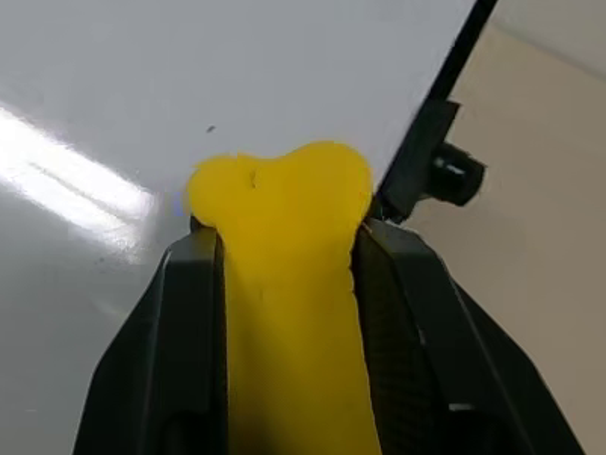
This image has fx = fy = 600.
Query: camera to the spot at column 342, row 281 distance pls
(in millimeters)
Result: 98 millimeters.
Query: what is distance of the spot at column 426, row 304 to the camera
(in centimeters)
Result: 7.5 centimeters.
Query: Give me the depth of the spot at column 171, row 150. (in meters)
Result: 0.123 meters.
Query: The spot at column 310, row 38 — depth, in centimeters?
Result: 13.5 centimeters.
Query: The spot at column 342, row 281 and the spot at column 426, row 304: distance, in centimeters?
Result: 2.5 centimeters.
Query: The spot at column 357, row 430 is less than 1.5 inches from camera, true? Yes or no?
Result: No.
